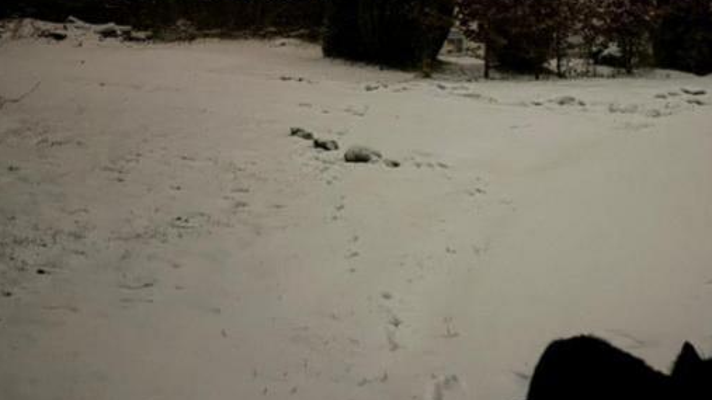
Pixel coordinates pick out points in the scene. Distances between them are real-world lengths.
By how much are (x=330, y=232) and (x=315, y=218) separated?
0.35 m

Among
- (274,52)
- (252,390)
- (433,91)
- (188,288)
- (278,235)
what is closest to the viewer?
(252,390)

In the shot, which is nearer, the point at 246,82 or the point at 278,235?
the point at 278,235

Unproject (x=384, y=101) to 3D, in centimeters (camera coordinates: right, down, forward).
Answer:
(49, -162, 1254)

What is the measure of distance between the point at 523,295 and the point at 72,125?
20.8 feet

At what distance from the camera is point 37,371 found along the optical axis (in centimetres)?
470

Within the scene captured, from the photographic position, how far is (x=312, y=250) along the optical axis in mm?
6776

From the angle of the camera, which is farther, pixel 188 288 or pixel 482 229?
pixel 482 229

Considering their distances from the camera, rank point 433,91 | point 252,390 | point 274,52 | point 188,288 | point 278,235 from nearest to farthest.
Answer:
point 252,390 < point 188,288 < point 278,235 < point 433,91 < point 274,52

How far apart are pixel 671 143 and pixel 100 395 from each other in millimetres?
7304

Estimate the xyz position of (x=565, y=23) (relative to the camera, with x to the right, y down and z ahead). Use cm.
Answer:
(429, -363, 1510)

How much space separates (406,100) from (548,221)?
5.70 m

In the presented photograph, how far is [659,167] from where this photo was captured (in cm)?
840

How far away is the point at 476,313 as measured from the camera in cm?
576

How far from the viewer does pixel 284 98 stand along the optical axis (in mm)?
12423

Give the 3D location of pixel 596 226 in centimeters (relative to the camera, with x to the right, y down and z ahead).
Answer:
(233, 26, 715)

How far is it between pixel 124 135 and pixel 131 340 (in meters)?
4.91

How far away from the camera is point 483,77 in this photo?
51.4ft

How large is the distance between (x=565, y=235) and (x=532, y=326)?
181 cm

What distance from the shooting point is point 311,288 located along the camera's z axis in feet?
20.0

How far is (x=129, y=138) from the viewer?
946 cm

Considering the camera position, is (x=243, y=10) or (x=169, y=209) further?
(x=243, y=10)

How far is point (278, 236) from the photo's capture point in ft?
23.0
